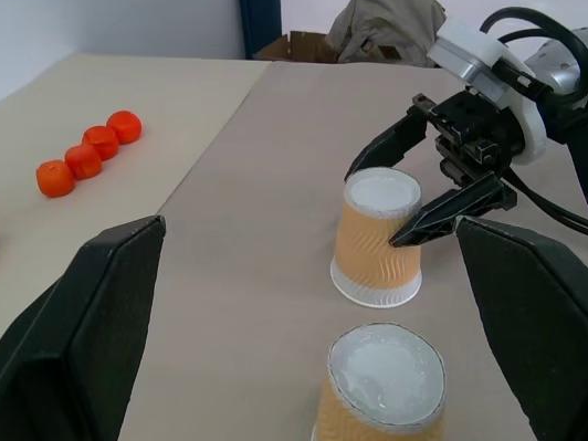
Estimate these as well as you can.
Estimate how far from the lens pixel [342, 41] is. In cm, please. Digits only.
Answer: 119.3
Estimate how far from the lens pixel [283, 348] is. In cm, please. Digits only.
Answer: 30.7
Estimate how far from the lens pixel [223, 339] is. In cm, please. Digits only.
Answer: 31.5
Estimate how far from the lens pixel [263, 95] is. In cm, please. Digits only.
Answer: 62.1
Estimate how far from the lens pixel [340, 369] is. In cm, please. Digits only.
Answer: 20.1
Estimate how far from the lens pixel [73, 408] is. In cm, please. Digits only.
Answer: 6.3
